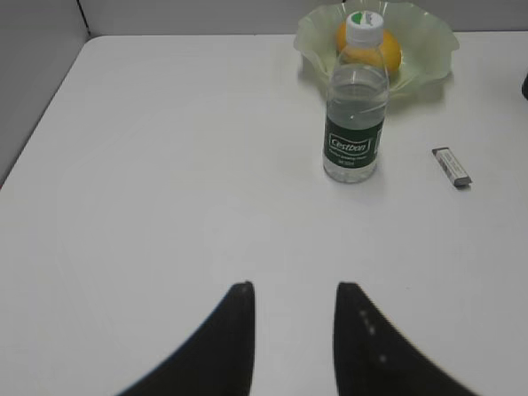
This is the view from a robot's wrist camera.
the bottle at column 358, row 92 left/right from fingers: right: 6.2 centimeters
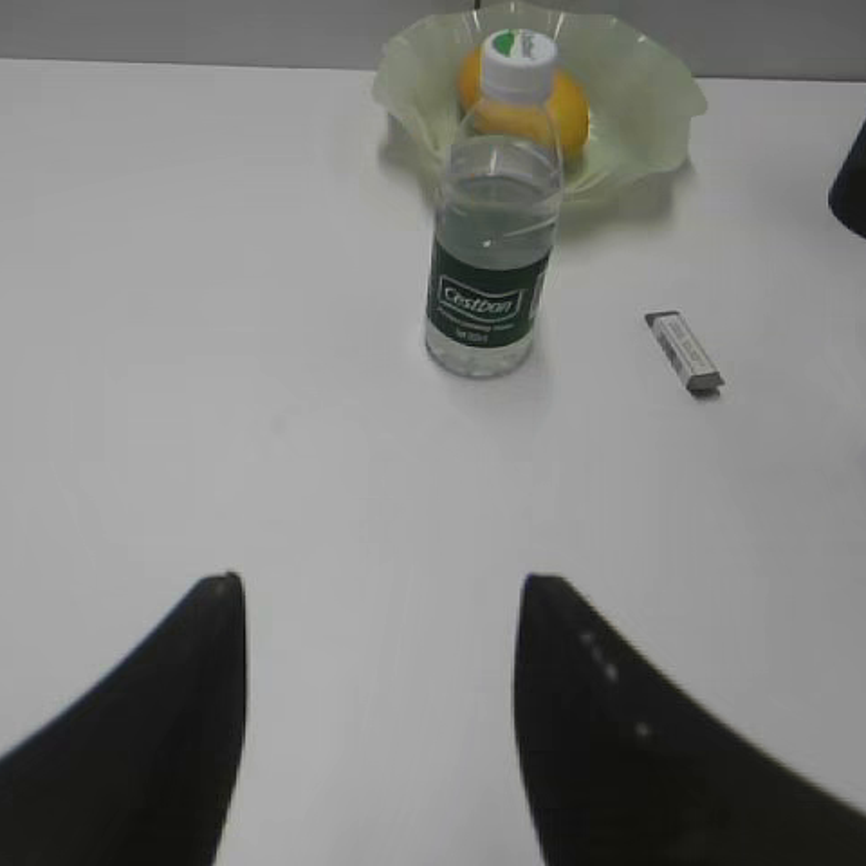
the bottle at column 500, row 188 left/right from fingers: right: 5.8 centimeters
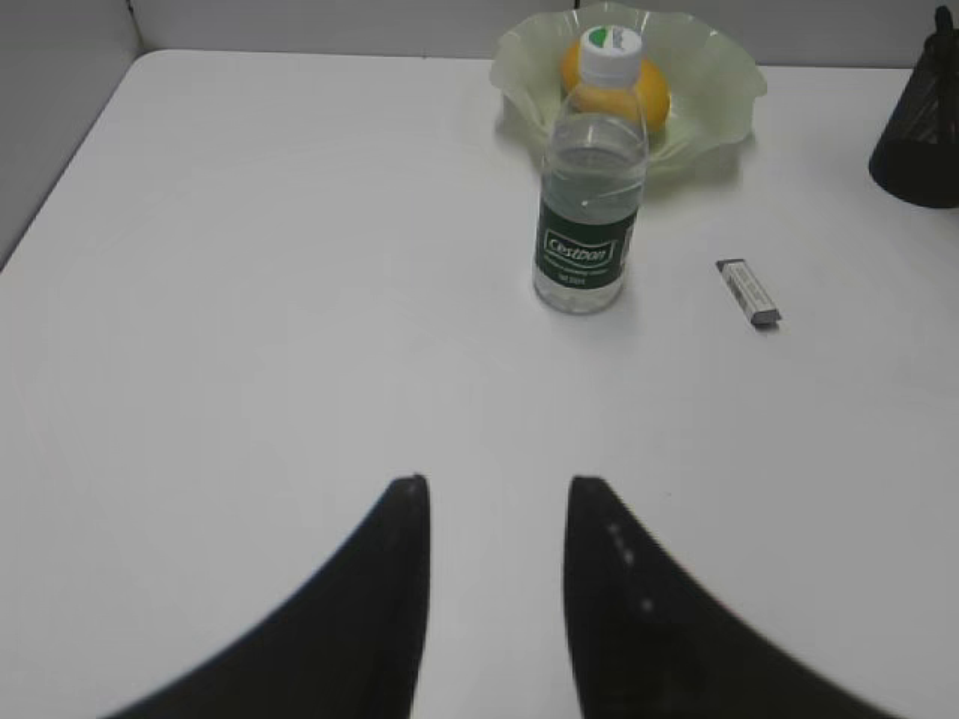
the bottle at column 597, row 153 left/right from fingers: right: 5.8 centimeters
